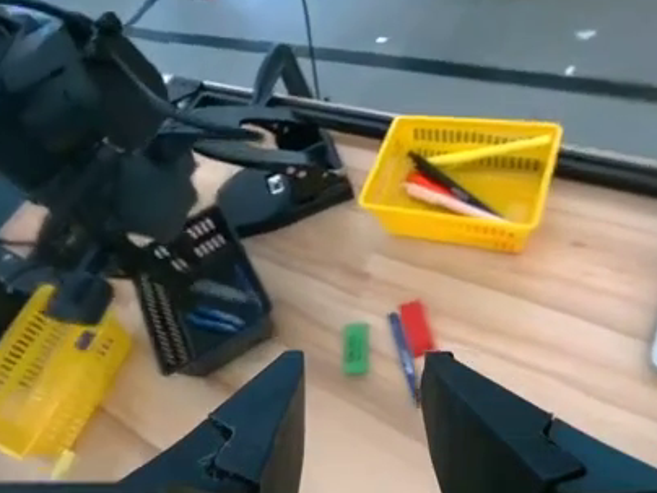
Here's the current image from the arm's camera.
Which way should the camera turn, left or right, for the red pen located at <430, 192> to still be visible after whatever is at the centre of the current view has left the frame?

right

Would someone who claims the red pen located at <430, 192> lies left of the image centre be mistaken?

yes

